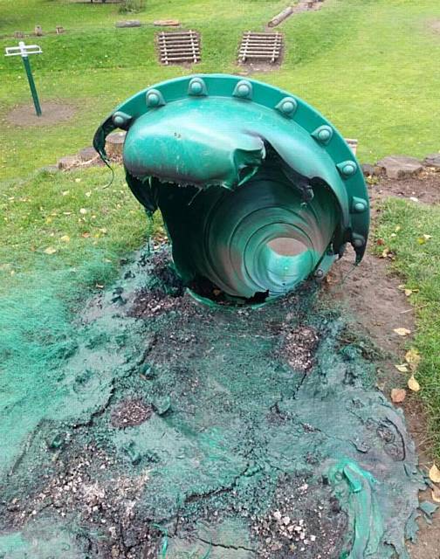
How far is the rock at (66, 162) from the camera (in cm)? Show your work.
Edge pixels: (56, 165), (78, 160)
Real span ~ 35.0 cm
Apparent span = sqrt((78 - 56)**2 + (165 - 160)**2) = 23 px
Focal length ~ 510 px
Depth = focal length * real span / apparent span = 510 * 35.0 / 23 = 776.1 cm
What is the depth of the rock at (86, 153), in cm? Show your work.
Edge pixels: (80, 157), (94, 150)
Real span ~ 25.8 cm
Apparent span = sqrt((94 - 80)**2 + (157 - 150)**2) = 16 px
Depth = focal length * real span / apparent span = 510 * 25.8 / 16 = 822.4 cm
